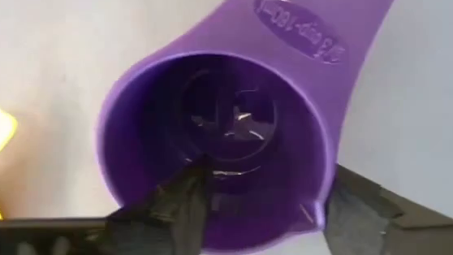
### The purple measuring cup at 217,124 — how much sideways and how much up or down to line up (meters)?
Left by 0.020 meters and up by 0.007 meters.

### gripper pushed 0.042 meters where it points... still short of the purple measuring cup at 217,124? Reply YES or NO.
NO.

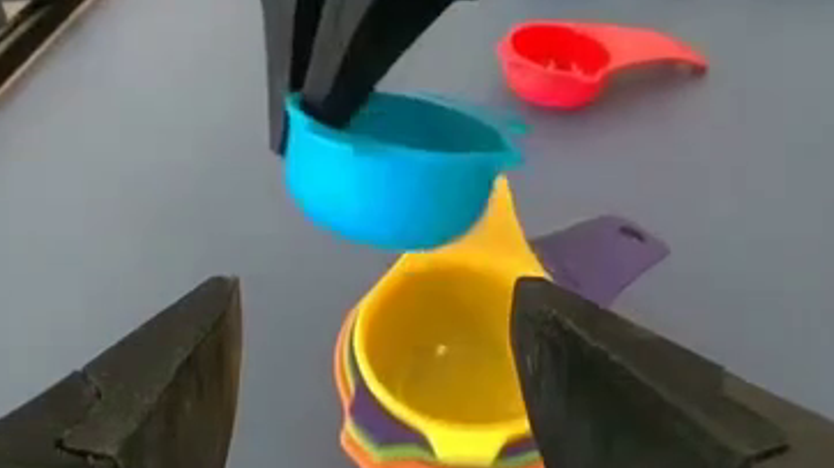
### gripper pushed 0.044 meters where it points... still short of the cup at 399,171? Reply YES or NO.
YES.

